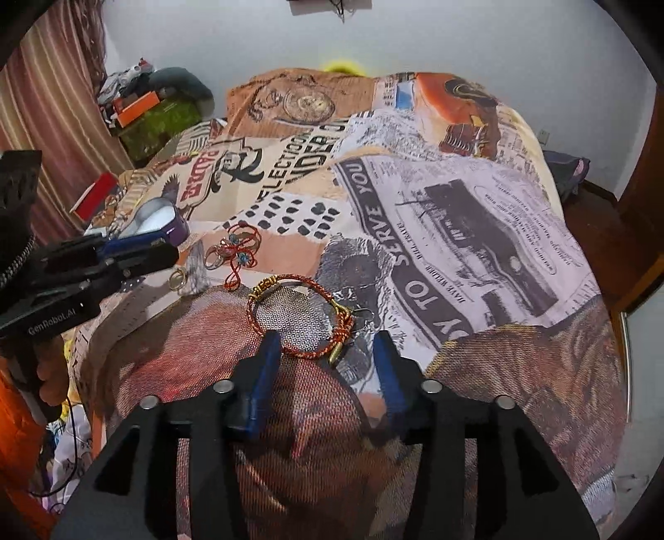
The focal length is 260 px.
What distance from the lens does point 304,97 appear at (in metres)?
0.540

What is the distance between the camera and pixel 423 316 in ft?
0.477

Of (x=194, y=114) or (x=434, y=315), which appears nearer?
(x=434, y=315)

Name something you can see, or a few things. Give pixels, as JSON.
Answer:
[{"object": "red-gold bangle", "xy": [299, 318]}]

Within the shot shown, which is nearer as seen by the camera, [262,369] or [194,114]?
[262,369]

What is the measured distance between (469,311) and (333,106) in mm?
612

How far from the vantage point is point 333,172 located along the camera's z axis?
23.5 centimetres

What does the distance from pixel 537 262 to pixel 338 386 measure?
0.204 meters

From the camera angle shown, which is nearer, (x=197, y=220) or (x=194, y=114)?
(x=197, y=220)

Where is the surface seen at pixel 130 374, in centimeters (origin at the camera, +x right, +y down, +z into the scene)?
(-12.7, 6.5, 12.3)

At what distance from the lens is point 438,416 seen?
0.061m

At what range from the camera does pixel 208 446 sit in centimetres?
5.1

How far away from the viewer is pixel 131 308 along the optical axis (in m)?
0.177

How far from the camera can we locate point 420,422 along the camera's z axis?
63 mm

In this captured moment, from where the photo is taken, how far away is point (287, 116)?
52.3 cm

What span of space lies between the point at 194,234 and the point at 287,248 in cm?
16.9

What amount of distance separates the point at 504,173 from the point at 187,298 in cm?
37.7

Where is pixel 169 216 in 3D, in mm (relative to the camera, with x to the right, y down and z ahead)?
(-203, -77, 289)
